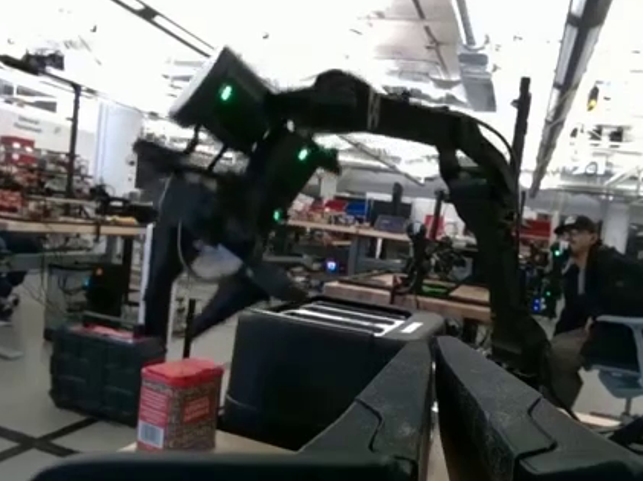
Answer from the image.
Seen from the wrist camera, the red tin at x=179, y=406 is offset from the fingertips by 197 mm left.
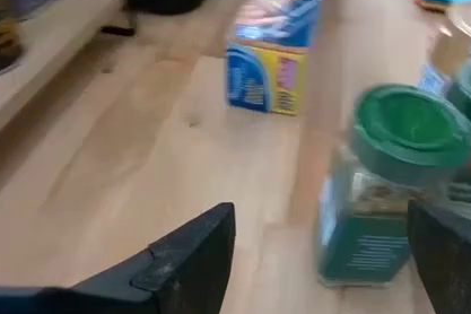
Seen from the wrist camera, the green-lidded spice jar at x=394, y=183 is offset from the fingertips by 31 mm right.
